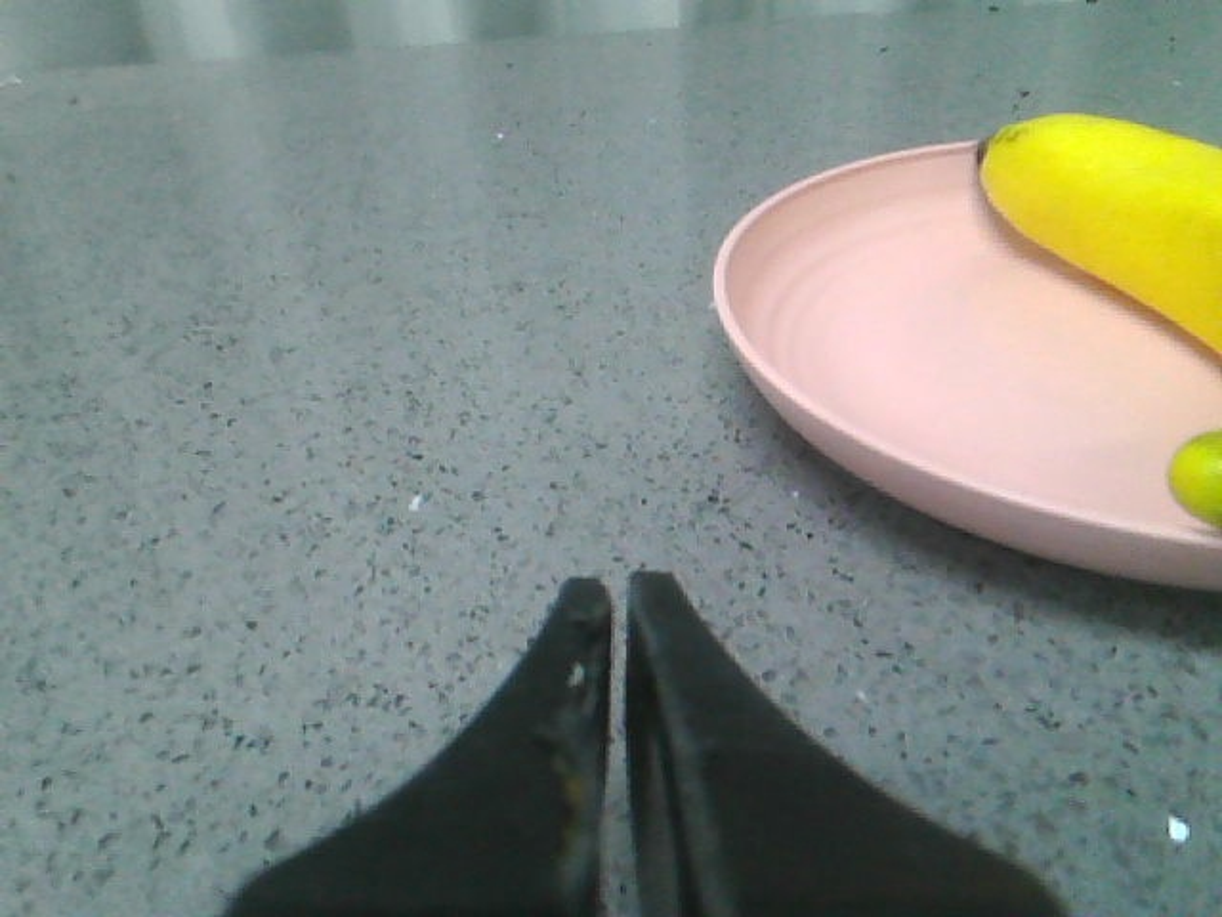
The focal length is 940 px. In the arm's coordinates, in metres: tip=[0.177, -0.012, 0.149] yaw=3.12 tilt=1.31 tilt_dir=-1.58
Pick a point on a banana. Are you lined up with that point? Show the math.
Banana: at (1127, 201)
Spot straight below the gripper: (609, 884)
Offset right in the picture ≈ 0.138 m
Offset up in the picture ≈ 0.163 m
Picture right, in the arm's axes = (cos(yaw), sin(yaw)) = (cos(3.12), sin(3.12)) = (-1.000, 0.022)
Picture up, in the arm's axes = (-sin(yaw), cos(yaw)) = (-0.022, -1.000)
Move = offset right · picture right + offset up · picture up = 0.138 · (-1.000, 0.022) + 0.163 · (-0.022, -1.000) = (-0.142, -0.160) m
Goal = tip + move = (0.177, -0.012) + (-0.142, -0.160) = (0.035, -0.172) m
Distance to move = √((-0.142)² + (-0.160)²) = 0.214 m
Lined up (within 0.02 m)? 0.214 ≥ 0.02, so no
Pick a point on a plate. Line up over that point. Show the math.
Plate: at (917, 365)
Spot straight below the gripper: (609, 884)
Offset right in the picture ≈ 0.083 m
Offset up in the picture ≈ 0.140 m
Picture right, in the arm's axes = (cos(yaw), sin(yaw)) = (cos(3.12), sin(3.12)) = (-1.000, 0.022)
Picture up, in the arm's axes = (-sin(yaw), cos(yaw)) = (-0.022, -1.000)
Move = offset right · picture right + offset up · picture up = 0.083 · (-1.000, 0.022) + 0.140 · (-0.022, -1.000) = (-0.086, -0.138) m
Goal = tip + move = (0.177, -0.012) + (-0.086, -0.138) = (0.091, -0.150) m
Distance to move = √((-0.086)² + (-0.138)²) = 0.163 m
Lined up to begin with (within 0.02 m)? 0.163 ≥ 0.02, so no
